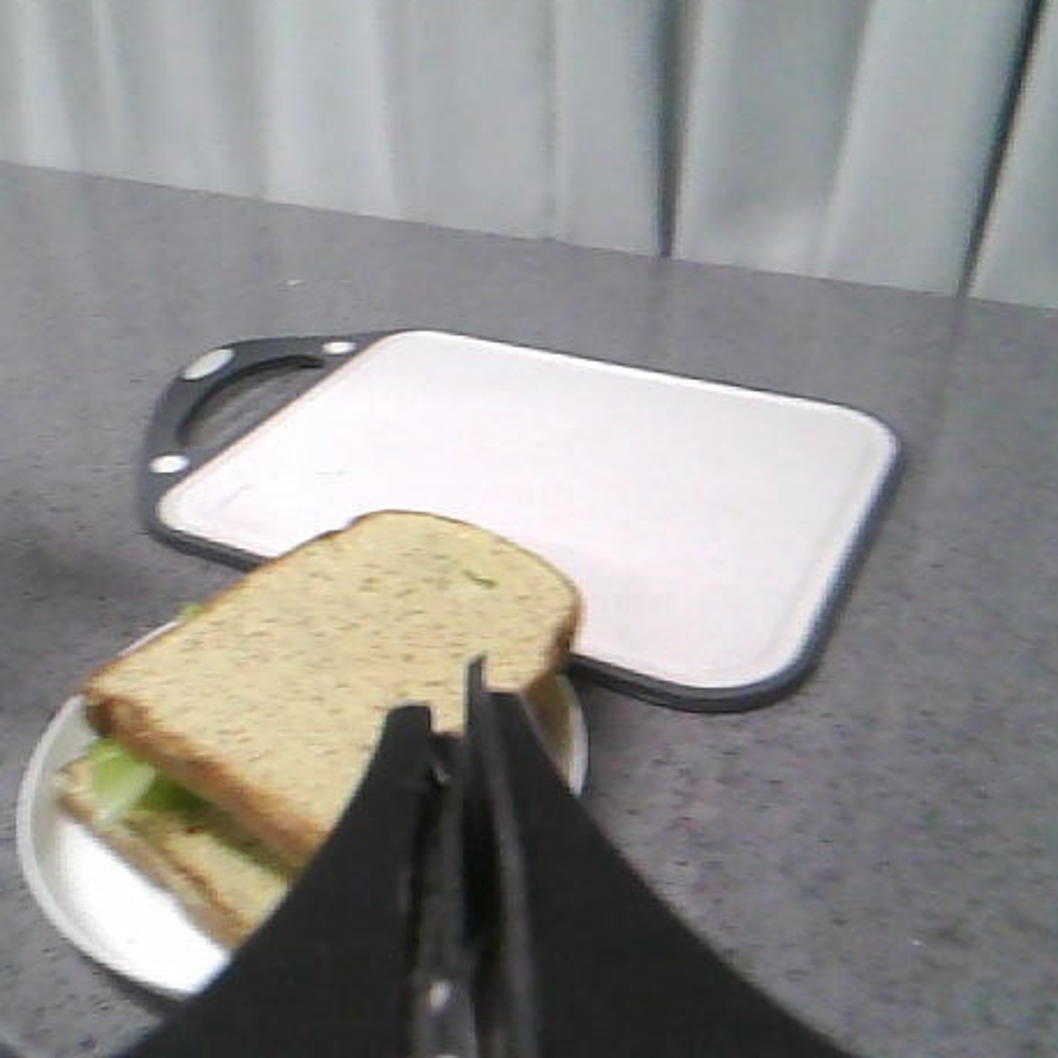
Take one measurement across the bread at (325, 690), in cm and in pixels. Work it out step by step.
Actual span ≈ 14.5 cm
Edge pixels: (170, 775), (553, 568)
Apparent span = √((553 − 170)² + (775 − 568)²) = 435 px
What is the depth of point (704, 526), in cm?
50.8
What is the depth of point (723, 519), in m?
0.512
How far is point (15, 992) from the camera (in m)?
0.335
